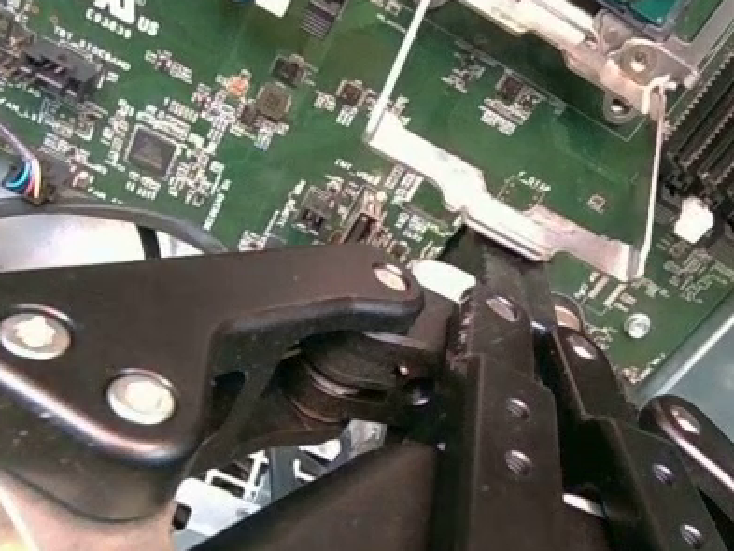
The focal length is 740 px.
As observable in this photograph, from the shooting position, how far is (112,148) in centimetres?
20.8

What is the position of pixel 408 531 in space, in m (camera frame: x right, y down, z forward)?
(0.004, 0.026, 0.073)

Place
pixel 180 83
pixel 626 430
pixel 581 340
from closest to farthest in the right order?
pixel 626 430
pixel 581 340
pixel 180 83

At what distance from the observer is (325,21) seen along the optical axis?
0.165 m

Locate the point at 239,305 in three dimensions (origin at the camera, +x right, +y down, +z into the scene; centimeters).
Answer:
(-1.5, 0.4, 9.1)

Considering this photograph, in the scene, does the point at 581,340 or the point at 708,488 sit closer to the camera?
the point at 708,488

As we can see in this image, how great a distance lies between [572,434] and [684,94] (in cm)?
11.4

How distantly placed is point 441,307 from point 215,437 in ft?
0.157

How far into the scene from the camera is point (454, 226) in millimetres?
206

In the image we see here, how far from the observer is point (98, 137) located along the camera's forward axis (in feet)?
0.679

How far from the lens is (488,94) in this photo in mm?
187

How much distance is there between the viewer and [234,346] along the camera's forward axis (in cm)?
8.9

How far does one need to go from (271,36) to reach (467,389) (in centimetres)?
12.5

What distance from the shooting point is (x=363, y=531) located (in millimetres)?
71

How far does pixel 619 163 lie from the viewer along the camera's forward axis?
0.193m

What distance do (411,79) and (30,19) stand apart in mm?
95

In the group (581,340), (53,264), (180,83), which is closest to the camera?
(581,340)

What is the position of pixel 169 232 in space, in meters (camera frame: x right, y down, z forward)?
(-0.054, -0.012, 0.211)

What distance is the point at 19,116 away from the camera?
0.206m

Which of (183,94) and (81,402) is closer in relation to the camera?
(81,402)

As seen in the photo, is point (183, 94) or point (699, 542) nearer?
point (699, 542)

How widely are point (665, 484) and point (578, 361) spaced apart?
0.036m

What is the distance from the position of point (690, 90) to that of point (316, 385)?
0.129 m
